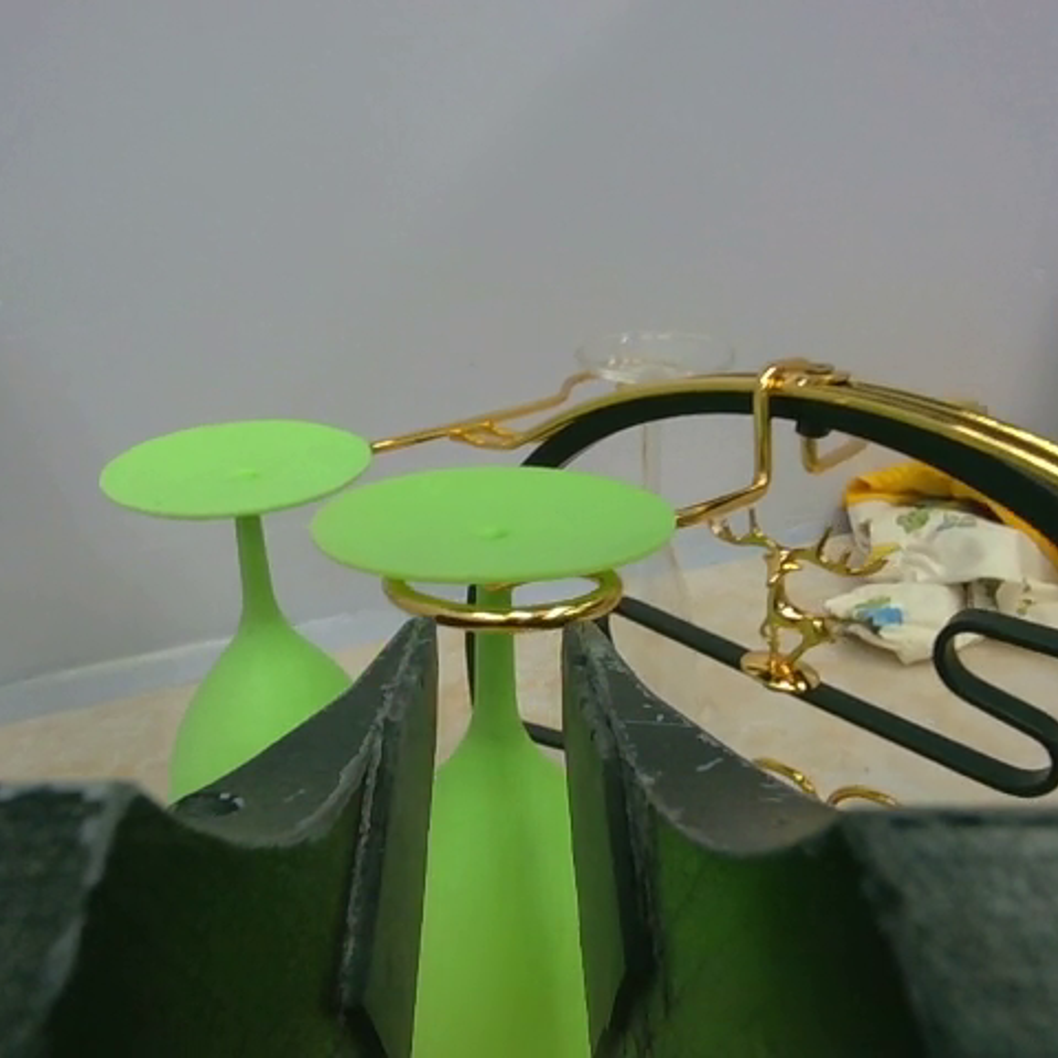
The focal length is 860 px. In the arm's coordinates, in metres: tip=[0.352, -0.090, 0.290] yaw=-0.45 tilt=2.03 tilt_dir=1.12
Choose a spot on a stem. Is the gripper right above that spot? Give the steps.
Stem: at (256, 589)
Spot straight below the gripper: (510, 956)
Error right in the image ≈ -0.075 m
Error up in the image ≈ 0.096 m
Image right, in the arm's axes = (cos(yaw), sin(yaw)) = (cos(-0.45), sin(-0.45)) = (0.900, -0.435)
Image up, in the arm's axes = (-sin(yaw), cos(yaw)) = (0.435, 0.900)
Move = error right × image right + error up × image up = -0.075 × (0.900, -0.435) + 0.096 × (0.435, 0.900) = (-0.026, 0.119) m
Goal = tip + move = (0.352, -0.090) + (-0.026, 0.119) = (0.326, 0.029) m
Length of the move = √((-0.026)² + 0.119²) = 0.122 m
Lined up (within 0.02 m)? 0.122 ≥ 0.02, so no
